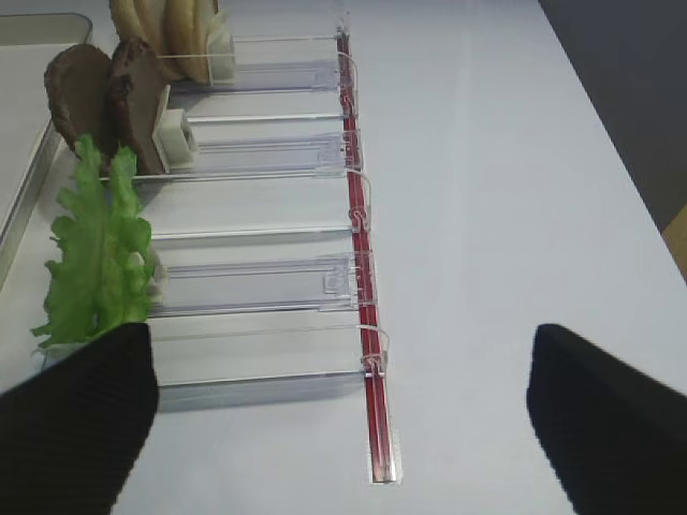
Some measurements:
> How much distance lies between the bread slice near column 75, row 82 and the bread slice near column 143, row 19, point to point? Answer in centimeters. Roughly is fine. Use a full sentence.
The Euclidean distance from the bread slice near column 75, row 82 to the bread slice near column 143, row 19 measures 9 centimetres.
